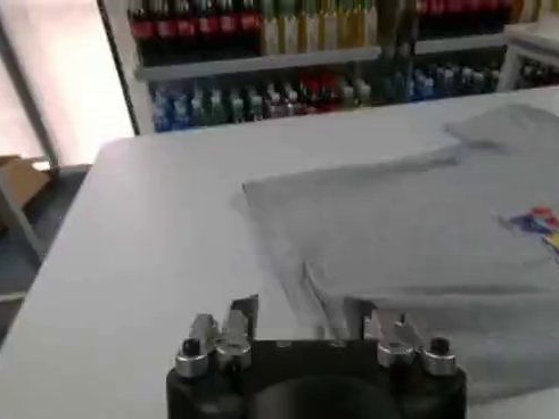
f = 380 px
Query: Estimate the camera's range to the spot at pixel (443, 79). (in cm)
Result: 148.7 cm
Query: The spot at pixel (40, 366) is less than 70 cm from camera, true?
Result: yep
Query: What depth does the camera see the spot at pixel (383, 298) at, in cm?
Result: 31.5 cm
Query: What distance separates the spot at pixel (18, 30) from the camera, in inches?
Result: 66.0 in
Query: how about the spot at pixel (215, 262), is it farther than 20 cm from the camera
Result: yep
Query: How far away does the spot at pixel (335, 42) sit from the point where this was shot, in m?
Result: 1.351 m
